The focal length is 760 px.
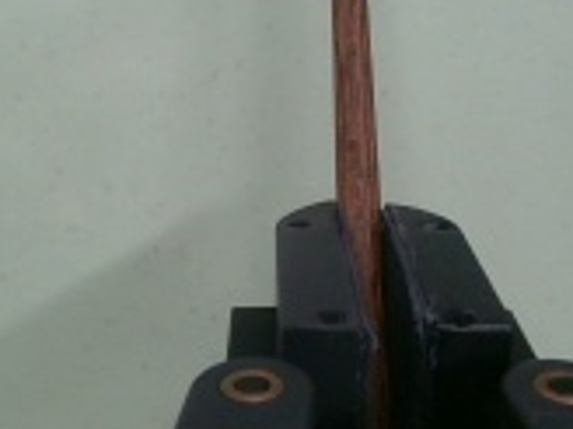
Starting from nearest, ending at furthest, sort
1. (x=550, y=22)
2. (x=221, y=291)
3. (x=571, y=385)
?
(x=571, y=385) < (x=221, y=291) < (x=550, y=22)

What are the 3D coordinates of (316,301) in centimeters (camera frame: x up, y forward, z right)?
(-0.9, 8.0, 0.3)

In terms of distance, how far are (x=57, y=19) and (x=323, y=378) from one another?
9.5 cm

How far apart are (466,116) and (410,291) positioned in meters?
0.084

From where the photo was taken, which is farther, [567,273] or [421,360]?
[567,273]

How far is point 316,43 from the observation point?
6.14 inches

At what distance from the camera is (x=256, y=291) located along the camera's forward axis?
0.417 ft

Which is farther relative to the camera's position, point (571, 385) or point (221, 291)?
point (221, 291)

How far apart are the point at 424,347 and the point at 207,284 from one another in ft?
0.181

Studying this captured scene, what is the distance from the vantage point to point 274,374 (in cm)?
7.3

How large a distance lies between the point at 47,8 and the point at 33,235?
4.6cm

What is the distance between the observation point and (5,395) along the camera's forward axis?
0.354 ft

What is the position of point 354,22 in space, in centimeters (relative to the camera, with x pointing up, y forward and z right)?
(3.4, 13.9, 1.2)

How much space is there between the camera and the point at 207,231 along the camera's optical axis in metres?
0.130

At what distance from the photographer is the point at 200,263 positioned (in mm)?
127

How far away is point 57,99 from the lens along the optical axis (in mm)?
133

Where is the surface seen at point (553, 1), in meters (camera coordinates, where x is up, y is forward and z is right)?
(0.051, 0.184, 0.064)

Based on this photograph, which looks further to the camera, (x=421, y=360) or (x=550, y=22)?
(x=550, y=22)

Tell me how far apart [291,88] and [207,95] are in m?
0.017

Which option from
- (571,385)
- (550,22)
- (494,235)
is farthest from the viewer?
(550,22)

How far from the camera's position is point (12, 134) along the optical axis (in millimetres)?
128

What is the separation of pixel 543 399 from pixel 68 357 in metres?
0.072

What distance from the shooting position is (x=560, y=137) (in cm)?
16.4
